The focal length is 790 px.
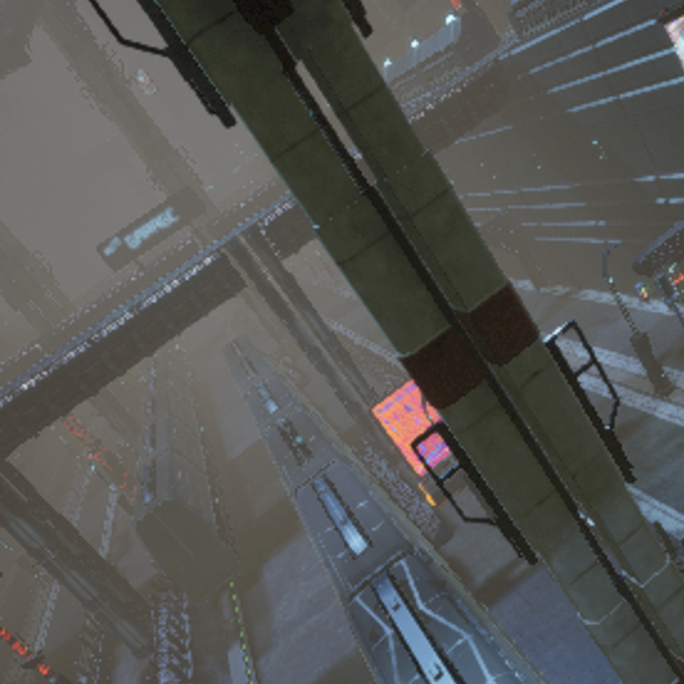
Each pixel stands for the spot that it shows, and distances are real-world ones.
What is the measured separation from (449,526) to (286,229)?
529 inches

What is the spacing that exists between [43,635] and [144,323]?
22.7m

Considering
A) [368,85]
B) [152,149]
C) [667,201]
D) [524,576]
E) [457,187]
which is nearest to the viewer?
[368,85]

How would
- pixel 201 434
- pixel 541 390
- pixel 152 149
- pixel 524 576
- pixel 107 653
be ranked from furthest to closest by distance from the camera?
pixel 152 149, pixel 201 434, pixel 107 653, pixel 524 576, pixel 541 390

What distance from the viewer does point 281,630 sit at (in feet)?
104

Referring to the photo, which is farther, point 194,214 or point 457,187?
point 194,214

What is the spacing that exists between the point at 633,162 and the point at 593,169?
3.09 meters

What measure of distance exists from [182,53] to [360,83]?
2464mm

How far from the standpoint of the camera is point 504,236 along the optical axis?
141 ft

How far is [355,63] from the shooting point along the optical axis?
12.1m

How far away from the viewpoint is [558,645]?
64.1 feet

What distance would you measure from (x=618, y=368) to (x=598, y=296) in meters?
8.41

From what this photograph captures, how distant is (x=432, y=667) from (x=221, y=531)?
2474 centimetres

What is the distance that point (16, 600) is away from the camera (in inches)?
2133

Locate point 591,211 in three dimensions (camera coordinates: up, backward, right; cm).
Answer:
(564, -3442, 1114)

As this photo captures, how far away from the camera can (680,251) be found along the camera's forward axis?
2539 cm

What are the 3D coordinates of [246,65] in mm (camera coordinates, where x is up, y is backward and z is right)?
(3740, -11775, -1191)

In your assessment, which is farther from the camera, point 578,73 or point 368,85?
point 578,73

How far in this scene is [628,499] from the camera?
14047mm

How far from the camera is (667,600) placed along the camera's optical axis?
1450cm

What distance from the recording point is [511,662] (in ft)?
55.7

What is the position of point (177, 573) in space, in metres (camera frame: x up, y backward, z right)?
(-10.39, -35.69, -7.02)

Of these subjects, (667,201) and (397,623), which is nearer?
(397,623)
